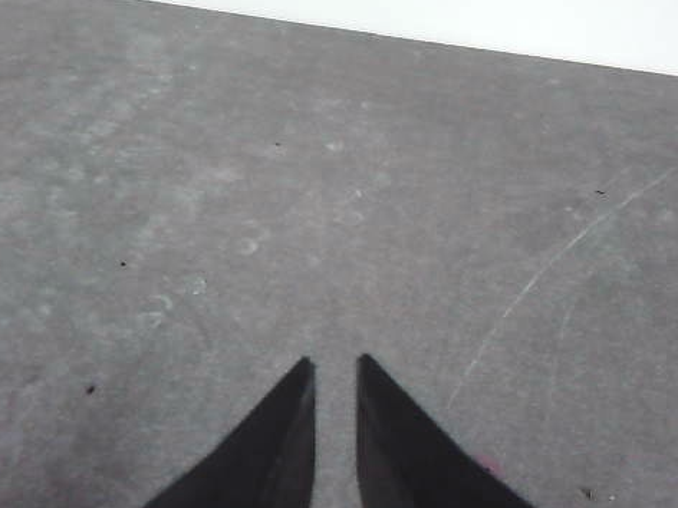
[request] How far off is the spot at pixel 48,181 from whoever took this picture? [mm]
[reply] Roughly 379 mm.
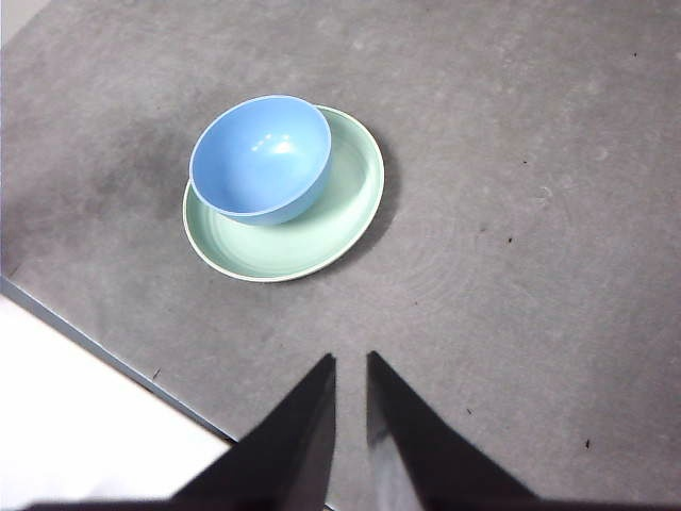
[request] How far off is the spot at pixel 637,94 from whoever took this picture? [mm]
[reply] Roughly 449 mm.
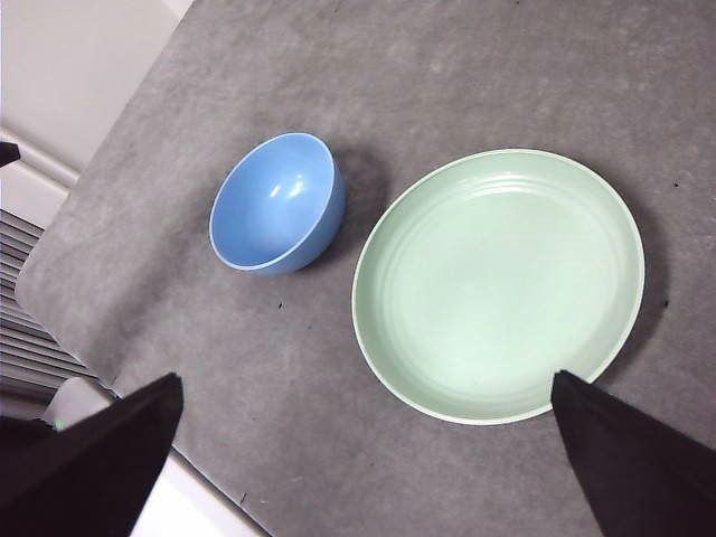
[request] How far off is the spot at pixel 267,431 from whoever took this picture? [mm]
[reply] Roughly 406 mm.
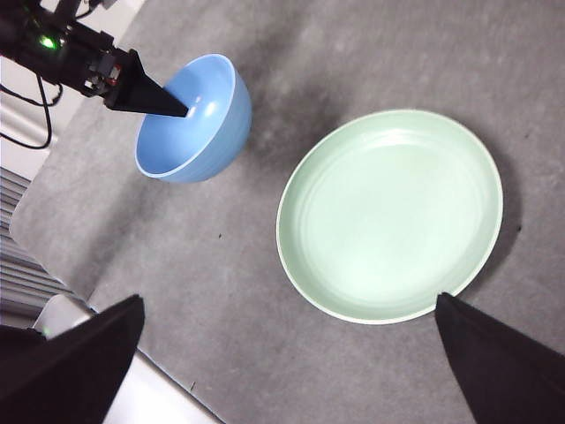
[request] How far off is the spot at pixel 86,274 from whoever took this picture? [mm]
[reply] Roughly 549 mm.
